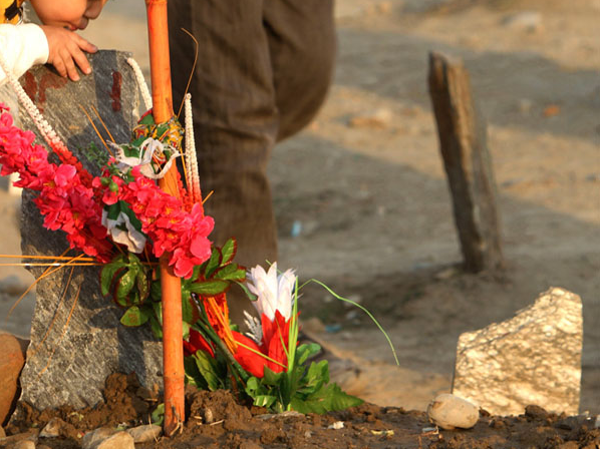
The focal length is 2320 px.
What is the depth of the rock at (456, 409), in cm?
483.2
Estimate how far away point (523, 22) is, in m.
17.547
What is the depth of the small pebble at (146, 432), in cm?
466.4
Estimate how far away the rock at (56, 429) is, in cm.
495.3
